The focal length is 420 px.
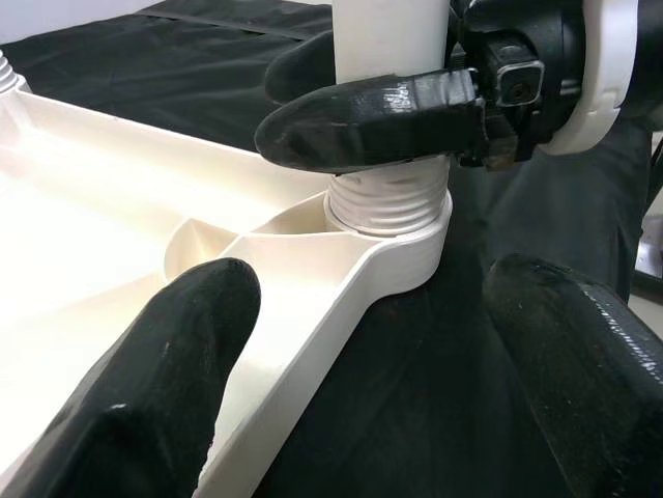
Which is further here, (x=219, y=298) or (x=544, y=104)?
(x=544, y=104)

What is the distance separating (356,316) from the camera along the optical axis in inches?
6.81

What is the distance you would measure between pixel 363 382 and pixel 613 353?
11.4 centimetres

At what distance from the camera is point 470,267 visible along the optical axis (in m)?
0.200

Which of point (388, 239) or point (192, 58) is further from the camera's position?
point (192, 58)

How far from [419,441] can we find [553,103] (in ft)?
0.380

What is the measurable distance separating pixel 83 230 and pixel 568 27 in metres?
0.239

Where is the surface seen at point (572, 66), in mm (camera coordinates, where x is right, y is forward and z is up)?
(64, 113, 49)

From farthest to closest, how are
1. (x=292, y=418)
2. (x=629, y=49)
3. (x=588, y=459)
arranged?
1. (x=292, y=418)
2. (x=629, y=49)
3. (x=588, y=459)

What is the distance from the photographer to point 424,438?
0.481 ft

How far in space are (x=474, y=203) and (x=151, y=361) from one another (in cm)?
21.2

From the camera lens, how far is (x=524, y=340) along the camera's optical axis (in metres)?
0.083

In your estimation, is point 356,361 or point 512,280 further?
point 356,361

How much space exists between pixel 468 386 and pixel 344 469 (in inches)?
2.17

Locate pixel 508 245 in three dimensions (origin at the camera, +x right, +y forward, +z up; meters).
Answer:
(0.088, 0.215, 0.003)

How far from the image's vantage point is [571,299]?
7.1 cm

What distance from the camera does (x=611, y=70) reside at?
0.360ft

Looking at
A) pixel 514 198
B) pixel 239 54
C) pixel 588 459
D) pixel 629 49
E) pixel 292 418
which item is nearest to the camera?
pixel 588 459

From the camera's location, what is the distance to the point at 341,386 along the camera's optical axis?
165 millimetres

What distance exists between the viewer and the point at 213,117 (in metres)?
0.350

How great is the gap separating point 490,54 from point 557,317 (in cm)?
7.4

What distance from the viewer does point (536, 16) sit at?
4.31 inches

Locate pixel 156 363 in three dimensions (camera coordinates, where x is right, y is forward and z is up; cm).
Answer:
(-2.6, 6.0, -1.6)
